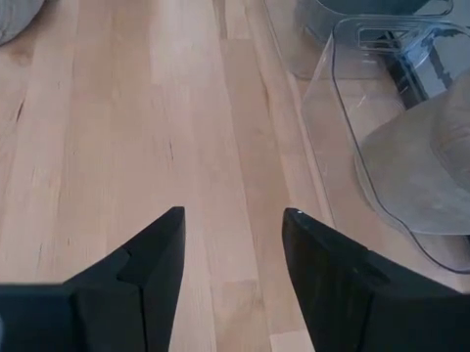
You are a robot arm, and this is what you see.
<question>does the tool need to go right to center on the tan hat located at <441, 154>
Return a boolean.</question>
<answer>true</answer>
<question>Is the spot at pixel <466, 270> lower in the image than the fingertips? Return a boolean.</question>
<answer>True.</answer>
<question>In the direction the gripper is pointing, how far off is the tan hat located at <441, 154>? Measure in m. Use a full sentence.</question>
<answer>Along where the gripper points, the separation between its tips and the tan hat located at <441, 154> is 0.186 m.</answer>
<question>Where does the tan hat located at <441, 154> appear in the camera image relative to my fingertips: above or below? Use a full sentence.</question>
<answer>The tan hat located at <441, 154> appears above the fingertips in the camera image.</answer>
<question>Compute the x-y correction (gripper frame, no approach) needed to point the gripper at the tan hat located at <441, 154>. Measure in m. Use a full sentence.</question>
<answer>Aligning the claw with the tan hat located at <441, 154> in the tool frame takes 0.210 m to the right and 0.030 m down.</answer>
